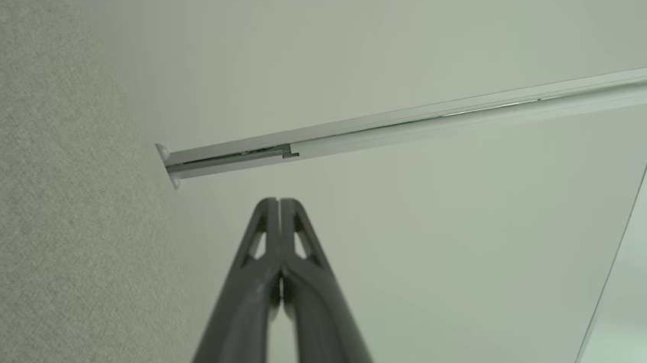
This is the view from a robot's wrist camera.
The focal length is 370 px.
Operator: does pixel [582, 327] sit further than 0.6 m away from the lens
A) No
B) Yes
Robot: B
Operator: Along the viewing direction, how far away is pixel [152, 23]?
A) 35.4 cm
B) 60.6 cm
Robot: B
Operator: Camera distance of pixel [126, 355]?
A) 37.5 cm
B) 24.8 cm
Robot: B
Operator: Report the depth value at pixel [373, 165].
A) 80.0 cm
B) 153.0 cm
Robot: A
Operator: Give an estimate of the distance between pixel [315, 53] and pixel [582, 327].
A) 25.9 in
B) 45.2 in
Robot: B
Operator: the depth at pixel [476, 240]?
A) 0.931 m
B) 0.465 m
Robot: A
